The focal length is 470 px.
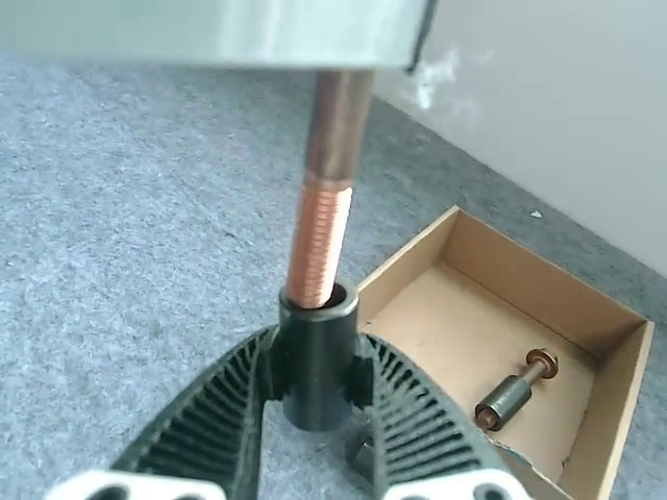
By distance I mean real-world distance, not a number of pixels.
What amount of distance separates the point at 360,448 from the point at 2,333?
20.5cm

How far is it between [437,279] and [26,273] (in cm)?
27.6

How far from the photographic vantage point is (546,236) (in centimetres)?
43.5

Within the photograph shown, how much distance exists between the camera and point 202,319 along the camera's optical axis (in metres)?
0.292

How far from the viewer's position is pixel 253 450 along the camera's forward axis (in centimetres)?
8.6

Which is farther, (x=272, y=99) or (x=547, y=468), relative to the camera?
(x=272, y=99)

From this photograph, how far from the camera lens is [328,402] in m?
0.112

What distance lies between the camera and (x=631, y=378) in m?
0.262

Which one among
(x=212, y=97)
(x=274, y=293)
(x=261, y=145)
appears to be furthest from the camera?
(x=212, y=97)

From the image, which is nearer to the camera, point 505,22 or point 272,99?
point 505,22

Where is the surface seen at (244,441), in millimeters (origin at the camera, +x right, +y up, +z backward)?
(-18, -35, -85)

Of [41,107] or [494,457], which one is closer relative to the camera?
[494,457]

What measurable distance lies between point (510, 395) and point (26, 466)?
25.0cm

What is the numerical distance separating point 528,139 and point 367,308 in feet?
0.919

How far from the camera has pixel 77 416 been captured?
0.235m

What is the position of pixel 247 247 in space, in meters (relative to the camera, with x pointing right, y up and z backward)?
(-0.073, 0.002, -0.348)

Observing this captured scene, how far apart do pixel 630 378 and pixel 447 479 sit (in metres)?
0.240

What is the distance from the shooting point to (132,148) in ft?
1.338

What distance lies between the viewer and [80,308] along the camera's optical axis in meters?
0.280

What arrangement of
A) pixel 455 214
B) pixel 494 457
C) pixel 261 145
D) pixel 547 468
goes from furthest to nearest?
pixel 261 145 > pixel 455 214 > pixel 547 468 > pixel 494 457

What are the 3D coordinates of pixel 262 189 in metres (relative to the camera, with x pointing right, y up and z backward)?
(-0.072, 0.052, -0.403)

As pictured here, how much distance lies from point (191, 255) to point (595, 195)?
1.193ft

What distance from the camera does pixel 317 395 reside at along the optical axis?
11.0 cm
